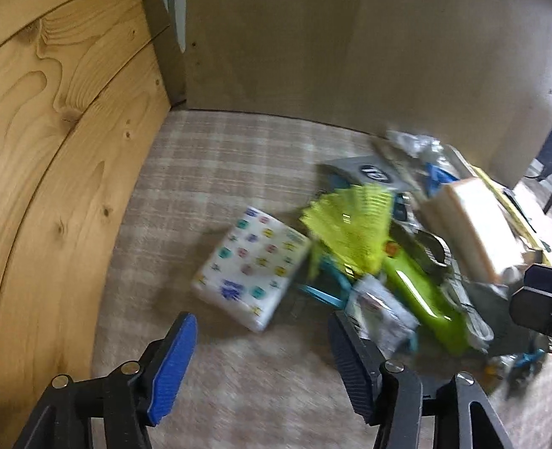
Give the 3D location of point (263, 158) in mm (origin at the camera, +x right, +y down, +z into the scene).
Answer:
(-12, -66, 253)

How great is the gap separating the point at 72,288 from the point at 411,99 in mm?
382

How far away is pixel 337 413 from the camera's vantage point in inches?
5.89

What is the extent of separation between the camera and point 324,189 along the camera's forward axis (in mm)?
243

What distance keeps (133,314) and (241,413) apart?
10.8 centimetres

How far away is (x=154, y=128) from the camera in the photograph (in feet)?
0.811

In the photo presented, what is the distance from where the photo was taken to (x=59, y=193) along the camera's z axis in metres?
0.127

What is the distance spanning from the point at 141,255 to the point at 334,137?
0.778 ft

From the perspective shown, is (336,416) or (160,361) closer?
(160,361)

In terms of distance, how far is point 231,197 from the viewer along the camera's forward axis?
0.226 m

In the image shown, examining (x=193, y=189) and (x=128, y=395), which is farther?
(x=193, y=189)

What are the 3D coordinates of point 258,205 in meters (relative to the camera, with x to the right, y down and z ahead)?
(-0.015, -0.016, 0.225)

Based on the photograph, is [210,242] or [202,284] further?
[210,242]

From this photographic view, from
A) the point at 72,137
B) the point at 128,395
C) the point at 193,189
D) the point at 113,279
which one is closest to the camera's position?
the point at 128,395

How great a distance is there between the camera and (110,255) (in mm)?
185

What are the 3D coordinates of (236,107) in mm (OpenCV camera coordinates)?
(-45, -137, 280)

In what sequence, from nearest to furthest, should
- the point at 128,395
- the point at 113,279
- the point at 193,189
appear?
the point at 128,395 < the point at 113,279 < the point at 193,189

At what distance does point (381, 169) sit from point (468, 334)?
0.612ft

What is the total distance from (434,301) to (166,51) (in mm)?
364

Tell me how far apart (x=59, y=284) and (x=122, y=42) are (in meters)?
0.214

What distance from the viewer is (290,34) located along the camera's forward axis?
0.701ft

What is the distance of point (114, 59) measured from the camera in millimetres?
160

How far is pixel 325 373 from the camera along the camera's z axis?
16.5cm
